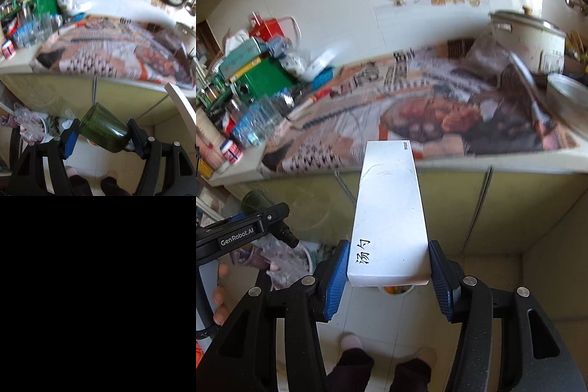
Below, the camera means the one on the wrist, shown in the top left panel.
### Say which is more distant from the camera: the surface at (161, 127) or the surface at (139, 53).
The surface at (161, 127)

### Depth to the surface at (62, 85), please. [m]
Roughly 0.341 metres

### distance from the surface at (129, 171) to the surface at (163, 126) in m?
Roughly 0.546 metres

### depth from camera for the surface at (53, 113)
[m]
Roughly 0.744 metres

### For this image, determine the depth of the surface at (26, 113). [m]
Roughly 0.649 metres

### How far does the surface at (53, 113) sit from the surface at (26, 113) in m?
Roughly 0.269 metres

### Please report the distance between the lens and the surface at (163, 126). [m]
Roughly 0.662 metres

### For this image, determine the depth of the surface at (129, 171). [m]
Roughly 0.641 metres

